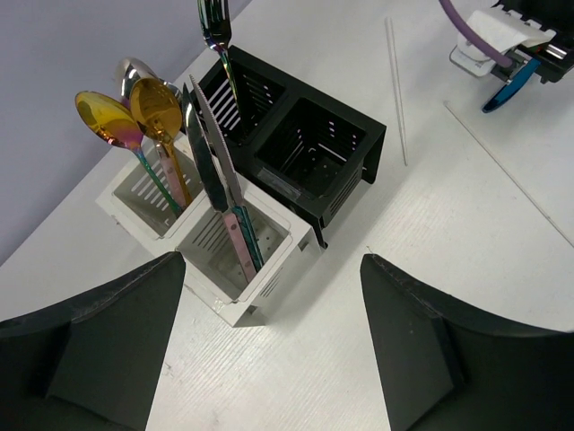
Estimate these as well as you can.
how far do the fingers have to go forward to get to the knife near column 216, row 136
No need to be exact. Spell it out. One hundred fifty millimetres
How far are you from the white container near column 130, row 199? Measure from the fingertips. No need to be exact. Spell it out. Two hundred sixty-one millimetres
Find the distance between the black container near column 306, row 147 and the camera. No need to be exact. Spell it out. Four hundred eighteen millimetres
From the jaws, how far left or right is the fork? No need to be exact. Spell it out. Sixty-three millimetres left
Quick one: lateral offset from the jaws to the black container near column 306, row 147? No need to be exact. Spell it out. Thirty-one millimetres right
